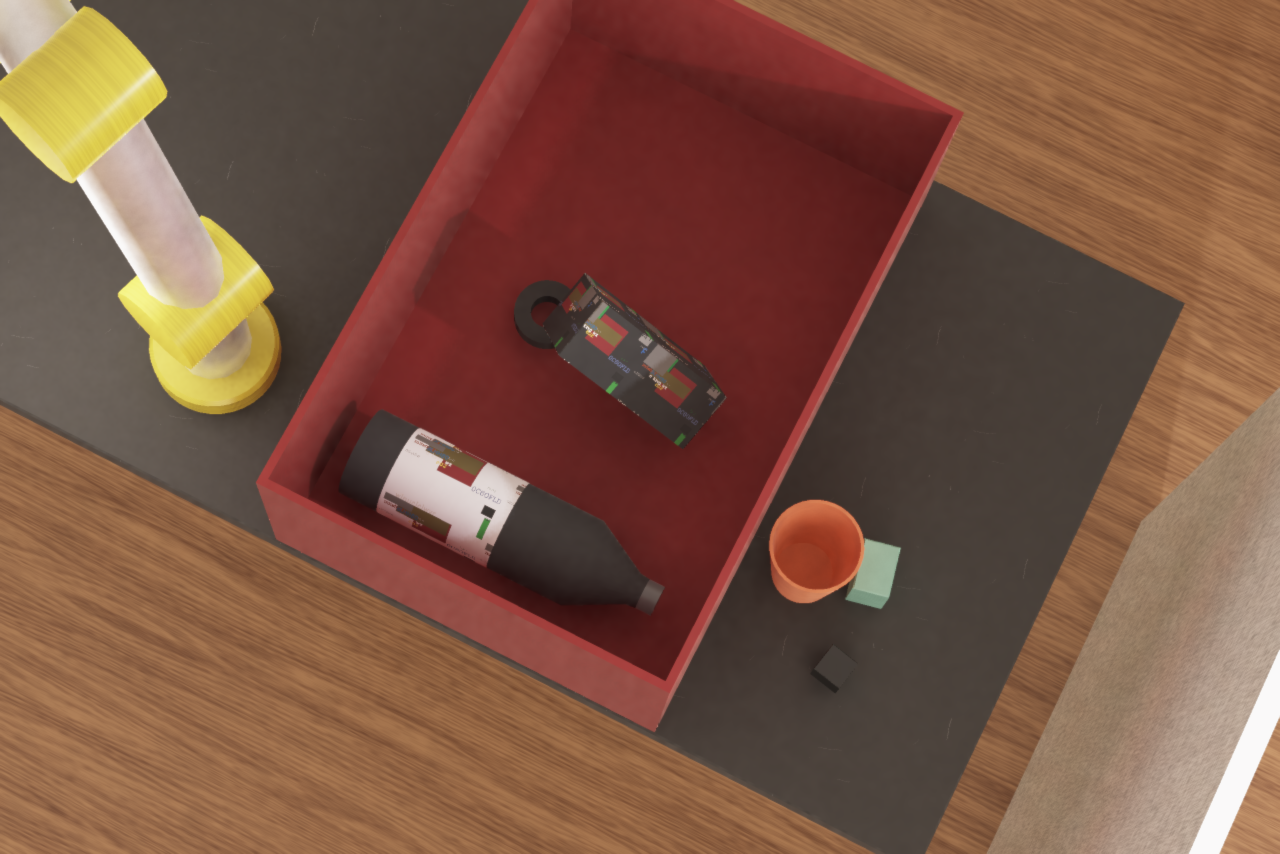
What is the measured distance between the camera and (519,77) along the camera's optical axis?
2.504 m

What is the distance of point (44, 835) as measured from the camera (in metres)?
3.113

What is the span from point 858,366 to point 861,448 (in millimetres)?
82

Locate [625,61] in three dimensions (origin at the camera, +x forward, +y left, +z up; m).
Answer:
(2.634, 0.014, 0.364)

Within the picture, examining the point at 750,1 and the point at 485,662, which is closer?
the point at 485,662

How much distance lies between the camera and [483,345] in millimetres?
2549

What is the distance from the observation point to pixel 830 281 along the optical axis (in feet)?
8.479

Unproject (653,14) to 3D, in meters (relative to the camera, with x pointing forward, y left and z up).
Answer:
(2.514, -0.013, 0.393)

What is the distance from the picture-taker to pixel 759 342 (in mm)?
2564

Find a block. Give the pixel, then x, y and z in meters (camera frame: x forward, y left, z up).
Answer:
(874,574), at (2.456, -0.218, -0.137)

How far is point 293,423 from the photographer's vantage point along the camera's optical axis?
90.33 inches

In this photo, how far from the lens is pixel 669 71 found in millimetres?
2619

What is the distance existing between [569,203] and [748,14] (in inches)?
11.37

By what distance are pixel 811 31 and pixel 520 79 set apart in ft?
3.276

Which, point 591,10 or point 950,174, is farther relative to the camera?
point 950,174

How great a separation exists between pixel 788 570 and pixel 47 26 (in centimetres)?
87.6

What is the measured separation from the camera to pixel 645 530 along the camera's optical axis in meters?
2.509

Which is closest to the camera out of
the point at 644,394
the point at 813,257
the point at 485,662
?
the point at 644,394
